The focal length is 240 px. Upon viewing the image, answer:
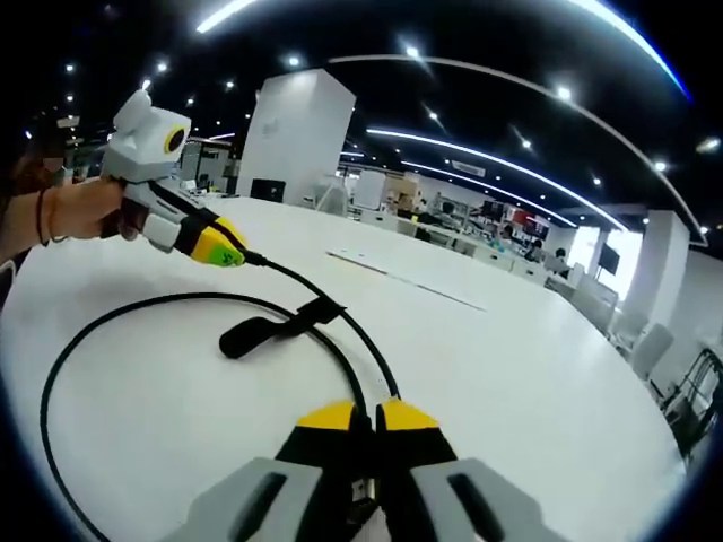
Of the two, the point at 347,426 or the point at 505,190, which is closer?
the point at 347,426

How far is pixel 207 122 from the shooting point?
3.54 meters

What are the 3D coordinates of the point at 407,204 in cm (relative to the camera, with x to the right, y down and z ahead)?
(50.6, -97.2, 266.3)

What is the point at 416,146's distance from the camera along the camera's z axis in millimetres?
4698

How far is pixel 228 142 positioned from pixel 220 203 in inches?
186.06

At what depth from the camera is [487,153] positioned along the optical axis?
3.75 meters

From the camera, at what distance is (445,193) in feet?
16.75

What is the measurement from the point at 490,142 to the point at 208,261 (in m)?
4.83

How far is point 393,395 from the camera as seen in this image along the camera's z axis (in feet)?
0.45

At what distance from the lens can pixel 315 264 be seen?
0.35 meters

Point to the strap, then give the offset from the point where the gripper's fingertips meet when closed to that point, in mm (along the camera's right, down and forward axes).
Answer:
(262, 329), offset (-83, -26, 28)

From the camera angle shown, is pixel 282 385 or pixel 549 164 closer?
pixel 282 385

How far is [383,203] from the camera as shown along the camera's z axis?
2.35 meters

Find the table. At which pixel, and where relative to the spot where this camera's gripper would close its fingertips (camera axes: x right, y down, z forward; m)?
(542,384), offset (0.175, 0.046, 0.054)

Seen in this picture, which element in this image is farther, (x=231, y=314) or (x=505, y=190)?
(x=505, y=190)

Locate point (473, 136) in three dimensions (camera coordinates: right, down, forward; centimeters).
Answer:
(199.0, -275.3, 335.0)

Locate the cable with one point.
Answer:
(170,298)

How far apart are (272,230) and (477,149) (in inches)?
192.18

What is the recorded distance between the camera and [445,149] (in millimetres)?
4455

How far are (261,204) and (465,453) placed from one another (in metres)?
1.05
